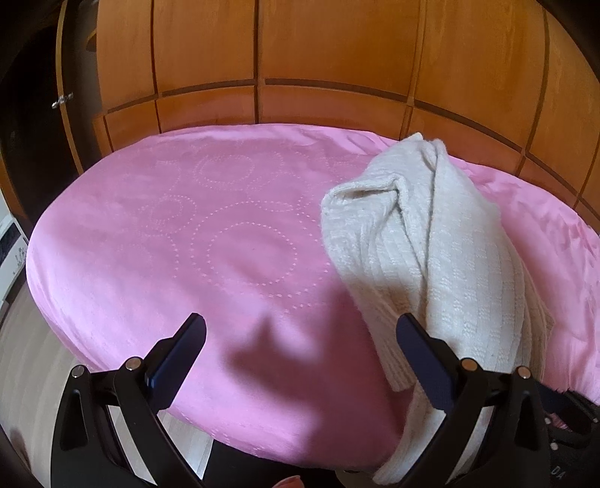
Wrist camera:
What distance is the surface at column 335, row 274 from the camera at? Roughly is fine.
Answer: 23 cm
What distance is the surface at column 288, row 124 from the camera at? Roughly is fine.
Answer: 52 cm
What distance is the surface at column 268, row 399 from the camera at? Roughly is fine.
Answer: 14 cm
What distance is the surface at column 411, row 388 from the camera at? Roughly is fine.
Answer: 14 cm
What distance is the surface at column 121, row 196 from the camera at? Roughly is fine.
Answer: 32 cm
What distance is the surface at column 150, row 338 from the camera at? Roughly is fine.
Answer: 16 cm
